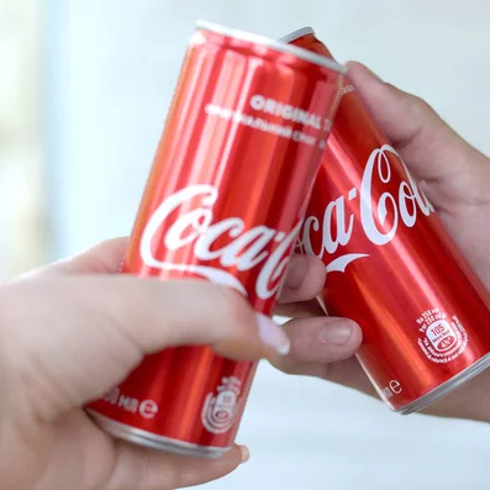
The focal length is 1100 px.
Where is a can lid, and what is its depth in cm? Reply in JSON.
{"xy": [273, 45], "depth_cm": 36.8}
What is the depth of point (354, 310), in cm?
44.0
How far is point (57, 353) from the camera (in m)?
0.35
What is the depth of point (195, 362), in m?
0.38
